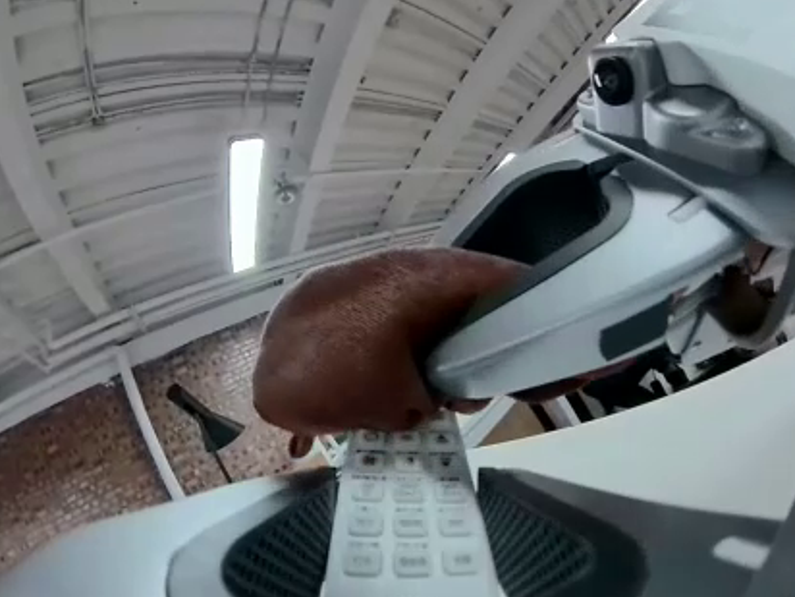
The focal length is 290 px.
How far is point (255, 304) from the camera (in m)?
3.010
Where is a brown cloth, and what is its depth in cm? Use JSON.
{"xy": [354, 333], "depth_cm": 8.5}
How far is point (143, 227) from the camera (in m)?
1.805
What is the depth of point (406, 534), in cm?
7.5
